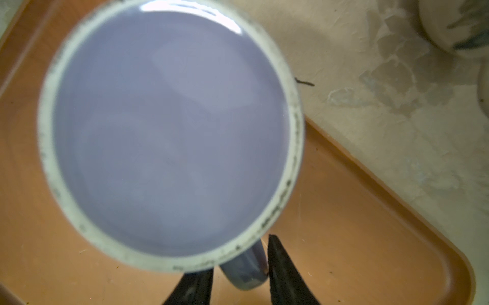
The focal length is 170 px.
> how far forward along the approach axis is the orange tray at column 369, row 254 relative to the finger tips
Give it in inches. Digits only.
0.9
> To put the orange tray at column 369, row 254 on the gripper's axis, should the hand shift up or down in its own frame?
down
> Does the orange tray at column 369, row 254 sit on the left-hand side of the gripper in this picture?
No.
